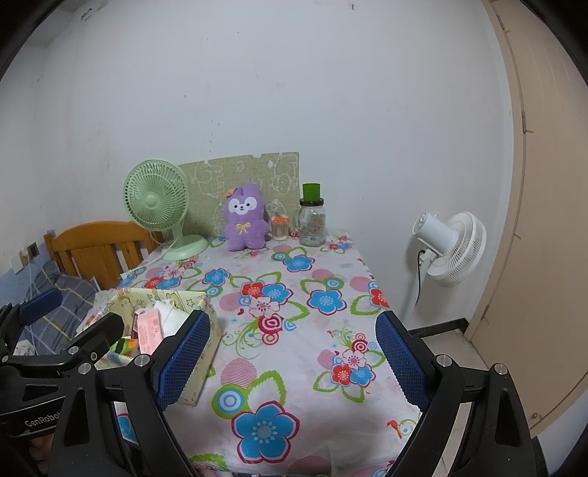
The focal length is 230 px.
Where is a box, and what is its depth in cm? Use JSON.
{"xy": [127, 300], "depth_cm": 34.2}
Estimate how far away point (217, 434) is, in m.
0.205
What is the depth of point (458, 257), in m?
0.586
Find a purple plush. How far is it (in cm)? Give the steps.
Pixel: (243, 209)
Edge pixels: (224, 218), (263, 215)
Span in pixels = √((263 - 224)² + (218 - 215)²) = 39 px
Actual span ≈ 12.5 cm
Depth = focal length · actual span / span in pixels = 230 · 12.5 / 39 = 73.7 cm
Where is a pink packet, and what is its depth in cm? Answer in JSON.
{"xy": [147, 321], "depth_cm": 27.4}
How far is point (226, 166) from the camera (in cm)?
71.8
